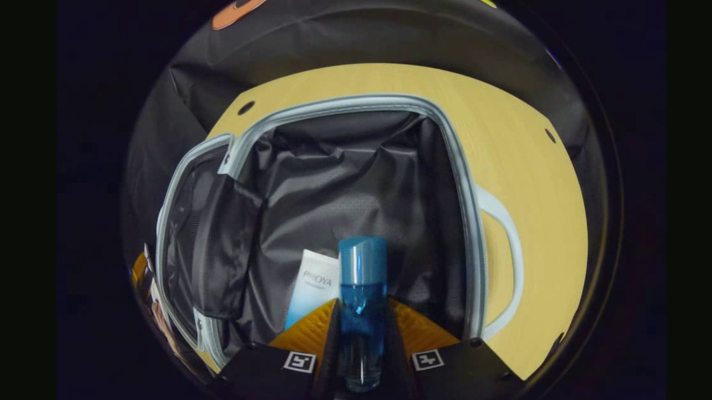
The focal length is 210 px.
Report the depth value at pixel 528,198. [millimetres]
229 millimeters.
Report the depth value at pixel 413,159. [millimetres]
256 millimeters.
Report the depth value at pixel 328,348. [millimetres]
73 millimeters.
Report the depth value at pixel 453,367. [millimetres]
47 millimeters.
